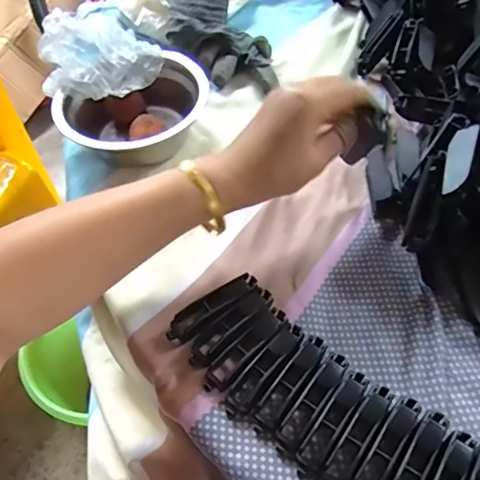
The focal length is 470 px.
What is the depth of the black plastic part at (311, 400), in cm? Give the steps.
Edges: (337, 362), (280, 449)
True size ≈ 6.9 cm
Apparent size = √((337 - 280)² + (449 - 362)²) = 104 px
Depth = focal length · true size / apparent size = 470 · 6.9 / 104 = 31.2 cm
